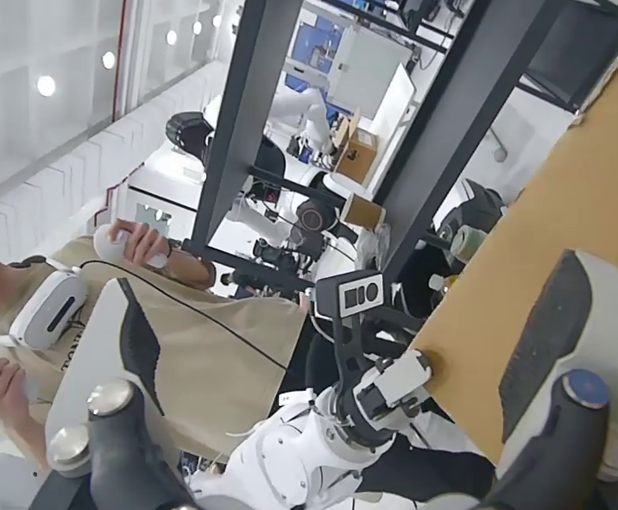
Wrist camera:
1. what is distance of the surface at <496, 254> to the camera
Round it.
19 centimetres
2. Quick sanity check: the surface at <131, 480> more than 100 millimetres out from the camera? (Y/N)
N
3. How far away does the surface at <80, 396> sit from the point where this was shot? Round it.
9 centimetres
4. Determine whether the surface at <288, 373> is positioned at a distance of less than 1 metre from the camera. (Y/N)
Y
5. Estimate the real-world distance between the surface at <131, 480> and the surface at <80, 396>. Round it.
3 centimetres
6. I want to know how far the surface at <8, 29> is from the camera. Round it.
359 centimetres
